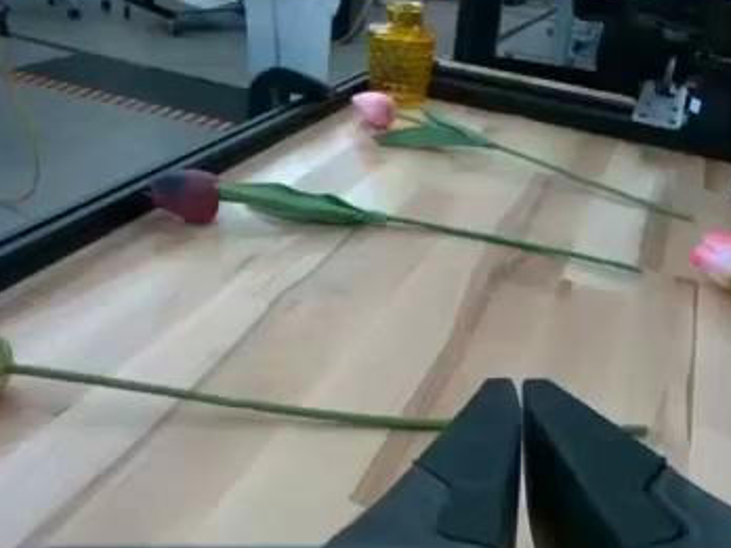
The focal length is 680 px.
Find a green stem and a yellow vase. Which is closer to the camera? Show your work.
Green stem: at (395, 219), depth ≈ 48.1 cm
Yellow vase: at (400, 38), depth ≈ 69.1 cm
Comparison: 48.1 < 69.1
Closer to the camera: green stem
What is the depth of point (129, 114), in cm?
287.6
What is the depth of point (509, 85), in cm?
76.8
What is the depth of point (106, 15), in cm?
413.5
